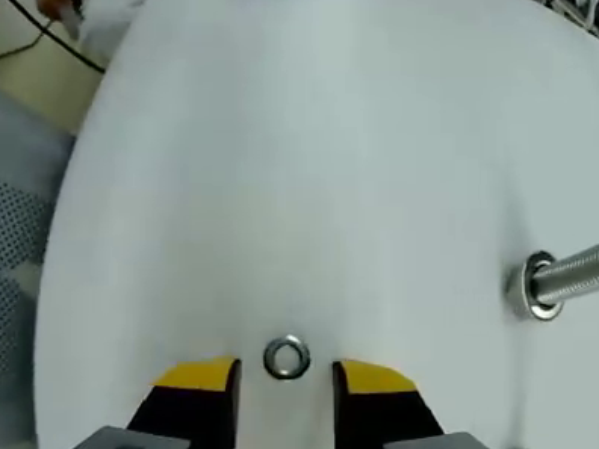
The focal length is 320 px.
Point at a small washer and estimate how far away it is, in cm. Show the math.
Location: (283, 343)
Endpoints: (263, 356), (309, 356)
Size in the image = 309 - 263 = 46 px
Physical size ≈ 1.8 cm
Depth = focal length · physical size / size in the image = 320 · 1.8 / 46 = 12.5 cm
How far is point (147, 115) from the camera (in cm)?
16.4
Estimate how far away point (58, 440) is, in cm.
10.5
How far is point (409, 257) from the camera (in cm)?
13.5
